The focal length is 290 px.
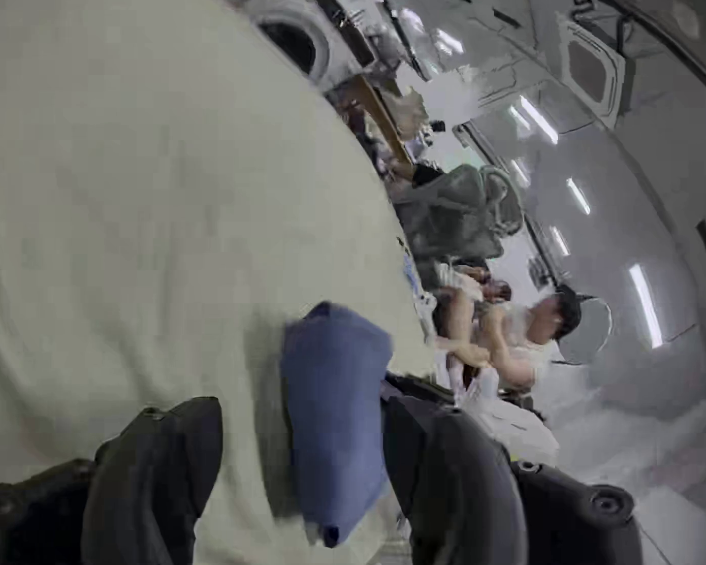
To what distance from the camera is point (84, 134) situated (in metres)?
0.09

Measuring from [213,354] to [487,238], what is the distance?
1.35 metres

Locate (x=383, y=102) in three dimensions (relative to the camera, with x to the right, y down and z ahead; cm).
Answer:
(19.0, -91.8, 130.8)

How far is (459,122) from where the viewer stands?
19.770ft

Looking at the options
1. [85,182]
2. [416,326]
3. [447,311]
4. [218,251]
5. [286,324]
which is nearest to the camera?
[85,182]

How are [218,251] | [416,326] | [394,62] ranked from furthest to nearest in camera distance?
1. [394,62]
2. [416,326]
3. [218,251]

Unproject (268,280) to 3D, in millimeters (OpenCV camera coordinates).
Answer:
(-65, -1, 218)

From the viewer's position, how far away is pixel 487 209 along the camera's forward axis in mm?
1195

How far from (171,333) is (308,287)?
0.16 m

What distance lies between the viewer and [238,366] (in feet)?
0.52

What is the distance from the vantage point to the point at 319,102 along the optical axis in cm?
78.6

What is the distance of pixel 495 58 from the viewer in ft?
16.31

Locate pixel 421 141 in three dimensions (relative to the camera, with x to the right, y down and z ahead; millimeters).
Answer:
(548, -1044, 1995)

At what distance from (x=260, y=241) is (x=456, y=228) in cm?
121.1

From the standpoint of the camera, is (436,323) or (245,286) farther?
(436,323)

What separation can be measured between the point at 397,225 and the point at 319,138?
634mm

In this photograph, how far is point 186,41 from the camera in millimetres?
209

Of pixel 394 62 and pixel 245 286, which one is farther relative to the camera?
pixel 394 62

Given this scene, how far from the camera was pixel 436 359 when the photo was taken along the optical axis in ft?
2.86

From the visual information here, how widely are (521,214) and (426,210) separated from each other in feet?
1.45

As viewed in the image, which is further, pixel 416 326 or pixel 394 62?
pixel 394 62

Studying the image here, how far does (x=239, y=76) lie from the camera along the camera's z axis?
0.30 m

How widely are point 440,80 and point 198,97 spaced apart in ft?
24.25
